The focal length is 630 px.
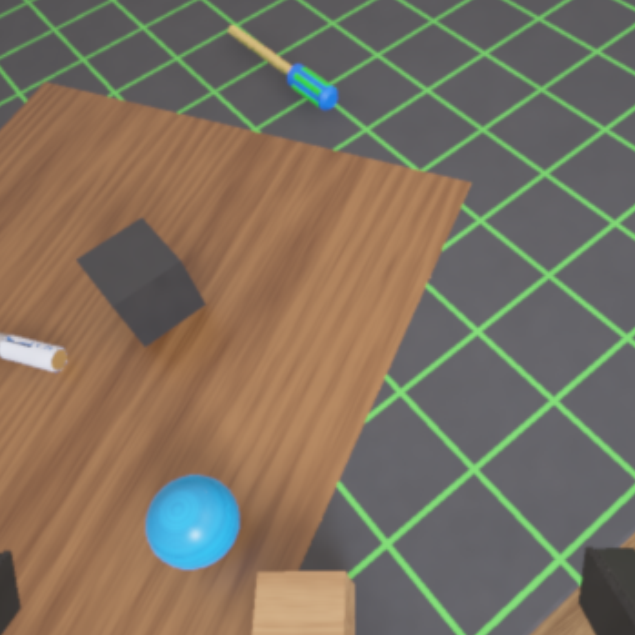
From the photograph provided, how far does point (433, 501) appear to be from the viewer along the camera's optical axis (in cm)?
30.5

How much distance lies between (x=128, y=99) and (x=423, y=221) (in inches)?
10.33

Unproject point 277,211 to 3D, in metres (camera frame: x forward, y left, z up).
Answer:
(0.424, 0.025, 0.069)

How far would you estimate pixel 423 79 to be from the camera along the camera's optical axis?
47.2 cm

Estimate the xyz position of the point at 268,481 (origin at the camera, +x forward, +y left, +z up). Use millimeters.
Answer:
(325, 25, -85)

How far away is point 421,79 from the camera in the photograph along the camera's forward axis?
0.473 metres

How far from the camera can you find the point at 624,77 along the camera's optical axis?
1.448 ft

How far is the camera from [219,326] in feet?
1.253

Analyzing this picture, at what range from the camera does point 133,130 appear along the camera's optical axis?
48.9cm

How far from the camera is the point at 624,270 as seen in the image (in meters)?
0.358

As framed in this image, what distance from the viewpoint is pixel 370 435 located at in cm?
33.0

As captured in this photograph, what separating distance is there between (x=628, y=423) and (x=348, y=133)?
27.0 centimetres
